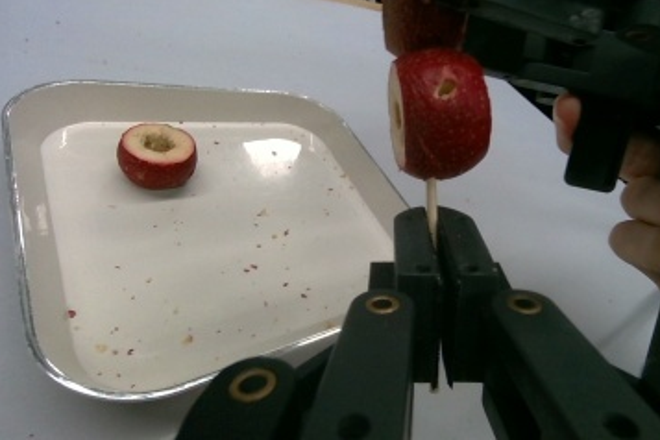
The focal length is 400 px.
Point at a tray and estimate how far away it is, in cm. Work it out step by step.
Location: (187, 278)
Edge pixels: (18, 250), (402, 209)
Apparent span = sqrt((402 - 18)^2 + (250 - 209)^2) = 386 px
Physical span ≈ 14.9 cm
Distance from the camera = focal length * physical span / apparent span = 400 * 14.9 / 386 = 15.4 cm
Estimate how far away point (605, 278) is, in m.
0.274
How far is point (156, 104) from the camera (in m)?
0.197
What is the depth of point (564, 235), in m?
0.293
